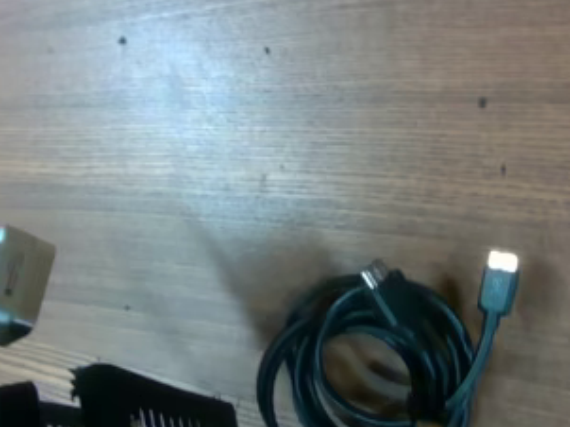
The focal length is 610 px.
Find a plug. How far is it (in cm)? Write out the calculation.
Pixel: (499, 284)
Edge pixels: (493, 315), (505, 252)
Size in the image = sqrt((505 - 493)^2 + (315 - 252)^2) = 64 px
Real size: about 2.9 cm
Distance from the camera = focal length * real size / size in the image = 610 * 2.9 / 64 = 27.6 cm
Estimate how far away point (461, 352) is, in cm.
30.2
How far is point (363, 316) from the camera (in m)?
0.323
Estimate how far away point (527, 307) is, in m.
0.300
